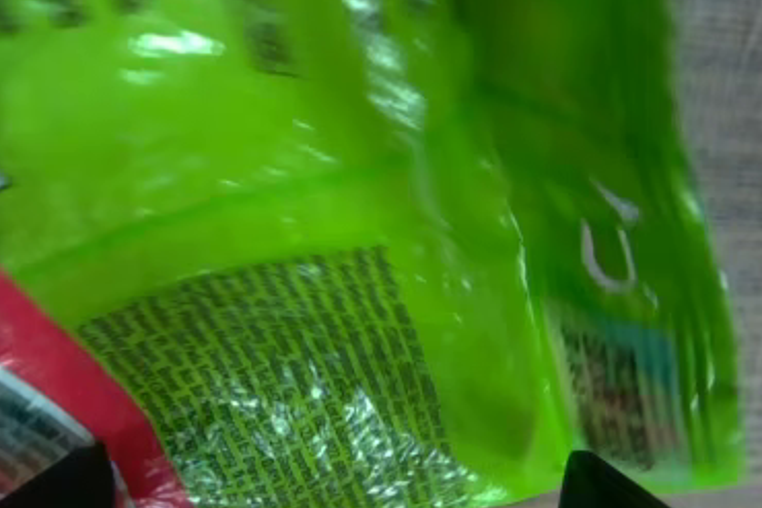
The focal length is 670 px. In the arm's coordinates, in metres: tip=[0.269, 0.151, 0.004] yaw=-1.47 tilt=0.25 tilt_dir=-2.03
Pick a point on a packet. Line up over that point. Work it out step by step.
Packet: pixel (188, 147)
Going straight down, the gripper lands at: (313, 399)
Offset right in the picture: about -0.014 m
Offset up in the picture: about 0.046 m
Picture right, in the arm's axes = (cos(yaw), sin(yaw)) = (cos(-1.47), sin(-1.47)) = (0.101, -0.995)
Picture up, in the arm's axes = (-sin(yaw), cos(yaw)) = (0.995, 0.101)
Move = offset right * picture right + offset up * picture up = -0.014 * (0.101, -0.995) + 0.046 * (0.995, 0.101) = (0.044, 0.019) m
New position = tip + move = (0.269, 0.151) + (0.044, 0.019) = (0.313, 0.170) m
Distance to move = sqrt(0.044^2 + 0.019^2) = 0.048 m
Lined up before moving (within 0.02 m)? 0.048 >= 0.02, so no
